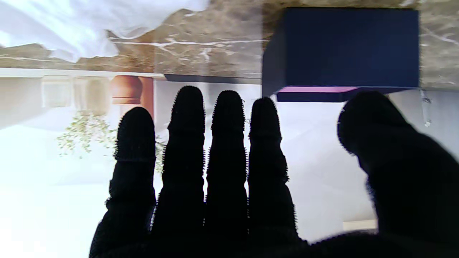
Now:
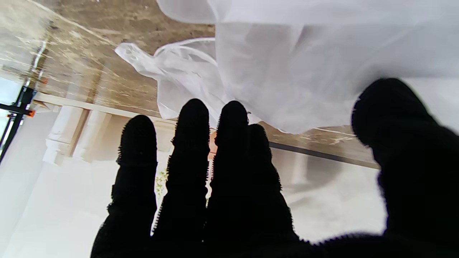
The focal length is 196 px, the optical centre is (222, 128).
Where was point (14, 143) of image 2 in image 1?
out of view
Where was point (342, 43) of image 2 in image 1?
out of view
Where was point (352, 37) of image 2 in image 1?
out of view
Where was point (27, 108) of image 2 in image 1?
out of view
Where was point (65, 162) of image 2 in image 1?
out of view
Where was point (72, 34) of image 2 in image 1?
out of view
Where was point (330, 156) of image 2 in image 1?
[227, 81]
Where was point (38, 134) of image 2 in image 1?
out of view
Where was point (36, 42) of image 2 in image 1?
out of view
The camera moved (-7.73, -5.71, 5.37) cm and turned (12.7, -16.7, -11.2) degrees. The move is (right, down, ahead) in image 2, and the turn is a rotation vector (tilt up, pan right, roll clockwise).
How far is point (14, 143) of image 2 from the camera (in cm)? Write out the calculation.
Same point in image 1: out of view, so can't triangulate
Depth by eye ≈ 60.7 cm
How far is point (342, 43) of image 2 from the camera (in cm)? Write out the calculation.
Same point in image 1: out of view, so can't triangulate
Depth by eye ≈ 8.3 cm
